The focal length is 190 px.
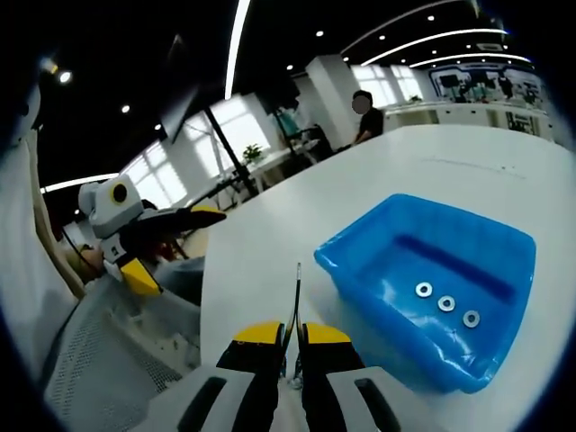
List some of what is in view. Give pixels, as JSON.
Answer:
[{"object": "slim grey metal tweezers", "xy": [296, 292]}]

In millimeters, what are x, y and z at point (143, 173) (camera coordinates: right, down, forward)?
(-3417, -1330, 3274)

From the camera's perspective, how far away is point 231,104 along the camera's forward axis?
3.462 meters

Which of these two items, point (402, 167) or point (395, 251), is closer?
point (395, 251)

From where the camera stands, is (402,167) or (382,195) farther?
(402,167)

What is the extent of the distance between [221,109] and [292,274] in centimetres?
452.0

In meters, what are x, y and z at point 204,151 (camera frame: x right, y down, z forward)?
(-1.901, -1.741, 3.622)

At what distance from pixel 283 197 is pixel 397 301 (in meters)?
0.450

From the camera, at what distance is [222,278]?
0.305m

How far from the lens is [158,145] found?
3.221m

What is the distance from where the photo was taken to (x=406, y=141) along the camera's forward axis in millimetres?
552

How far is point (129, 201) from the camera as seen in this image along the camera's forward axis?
17.4 centimetres

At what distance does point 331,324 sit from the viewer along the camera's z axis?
6.04 inches

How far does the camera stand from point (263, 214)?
0.491m

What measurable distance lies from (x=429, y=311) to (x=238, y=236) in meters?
0.404

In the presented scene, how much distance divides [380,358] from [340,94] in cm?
408.9

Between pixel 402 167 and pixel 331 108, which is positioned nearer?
pixel 402 167

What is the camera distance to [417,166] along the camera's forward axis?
34.2 cm
